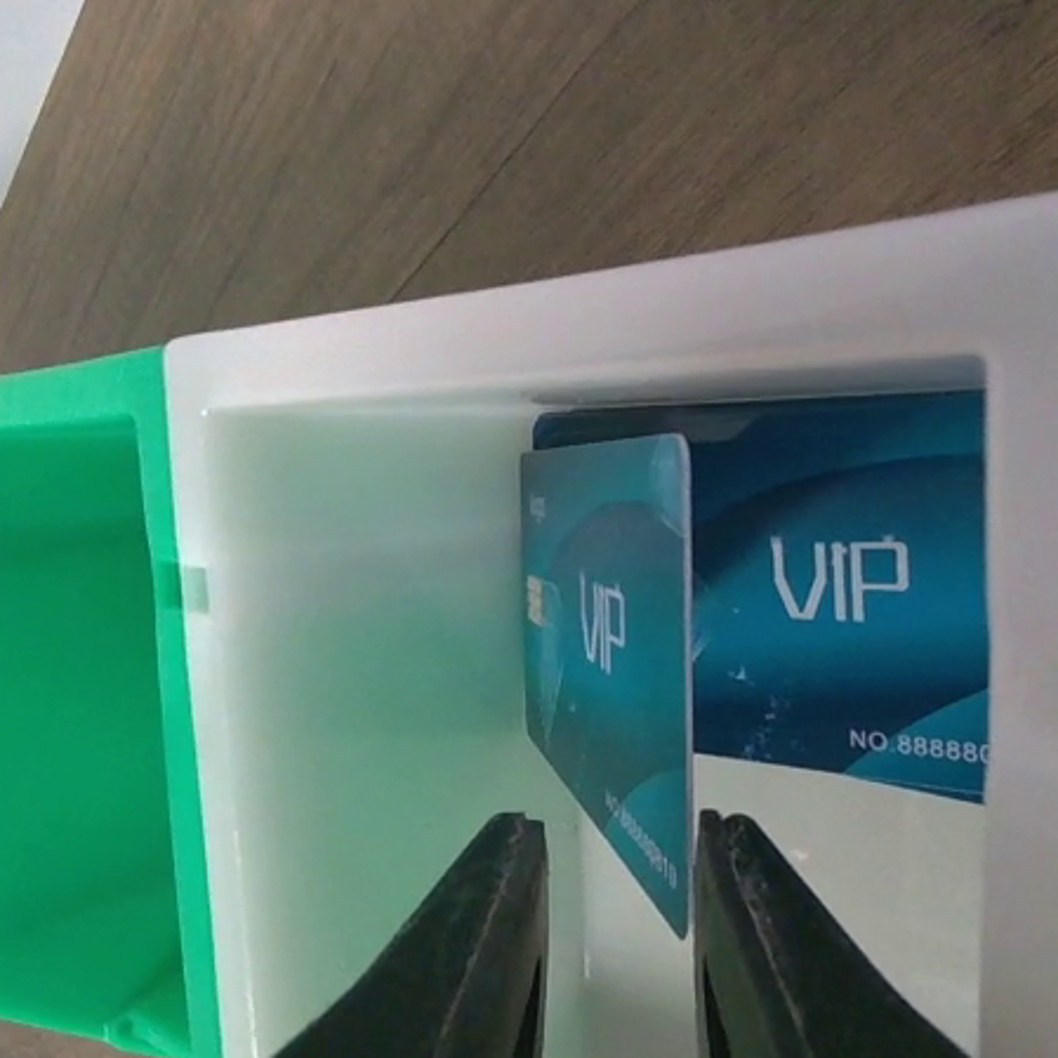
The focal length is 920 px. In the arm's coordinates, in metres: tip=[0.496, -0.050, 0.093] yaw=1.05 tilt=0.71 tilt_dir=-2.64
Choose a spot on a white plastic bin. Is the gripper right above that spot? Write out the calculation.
White plastic bin: at (354, 682)
Spot straight below the gripper: (688, 829)
Offset right in the picture ~ -0.065 m
Offset up in the picture ~ 0.007 m
Picture right, in the arm's axes = (cos(yaw), sin(yaw)) = (cos(1.05), sin(1.05)) = (0.498, 0.867)
Picture up, in the arm's axes = (-sin(yaw), cos(yaw)) = (-0.867, 0.498)
Move = offset right * picture right + offset up * picture up = -0.065 * (0.498, 0.867) + 0.007 * (-0.867, 0.498) = (-0.038, -0.053) m
Target = tip + move = (0.496, -0.050) + (-0.038, -0.053) = (0.458, -0.103) m
Length of the move = sqrt((-0.038)**2 + (-0.053)**2) = 0.065 m
Lined up (within 0.02 m)? 0.065 >= 0.02, so no
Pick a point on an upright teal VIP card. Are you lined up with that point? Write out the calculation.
Upright teal VIP card: at (611, 656)
Spot straight below the gripper: (688, 829)
Offset right in the picture ~ -0.020 m
Offset up in the picture ~ 0.015 m
Picture right, in the arm's axes = (cos(yaw), sin(yaw)) = (cos(1.05), sin(1.05)) = (0.498, 0.867)
Picture up, in the arm's axes = (-sin(yaw), cos(yaw)) = (-0.867, 0.498)
Move = offset right * picture right + offset up * picture up = -0.020 * (0.498, 0.867) + 0.015 * (-0.867, 0.498) = (-0.023, -0.010) m
Target = tip + move = (0.496, -0.050) + (-0.023, -0.010) = (0.473, -0.060) m
Length of the move = sqrt((-0.023)**2 + (-0.010)**2) = 0.025 m
Lined up (within 0.02 m)? 0.025 >= 0.02, so no
